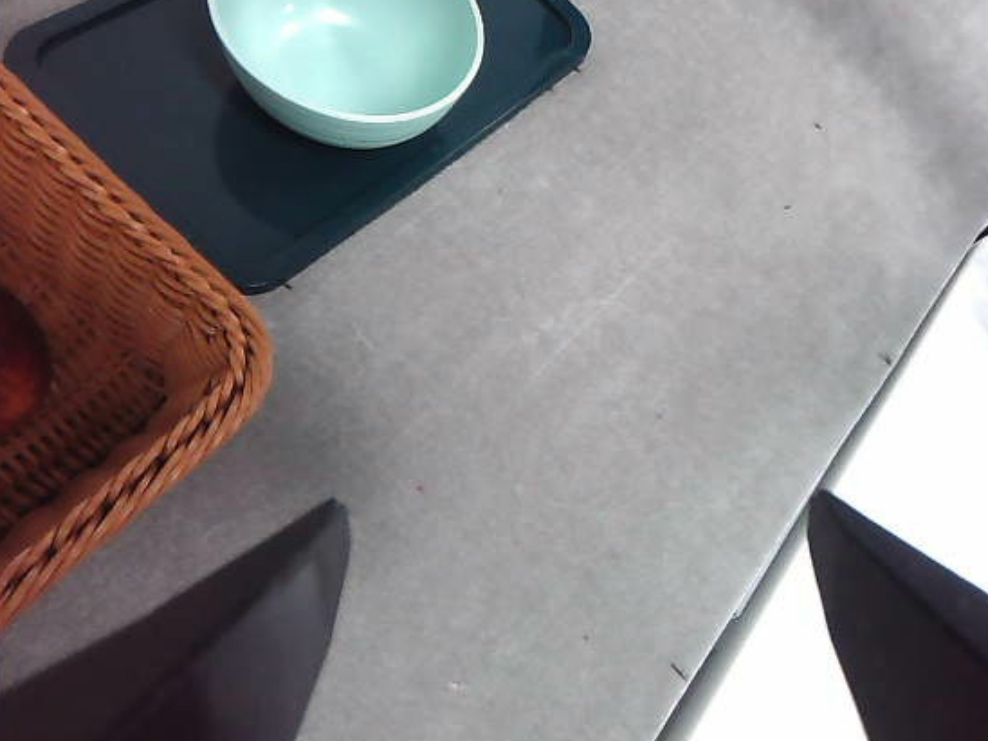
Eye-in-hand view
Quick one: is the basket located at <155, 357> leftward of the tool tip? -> yes
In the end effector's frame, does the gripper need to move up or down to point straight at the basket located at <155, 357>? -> down
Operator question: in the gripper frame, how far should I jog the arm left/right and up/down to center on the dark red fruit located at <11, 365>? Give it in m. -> 0.190 m to the left; 0.038 m down
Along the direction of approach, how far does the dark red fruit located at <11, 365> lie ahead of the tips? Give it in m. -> 0.146 m
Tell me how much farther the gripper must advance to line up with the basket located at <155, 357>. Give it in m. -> 0.194 m
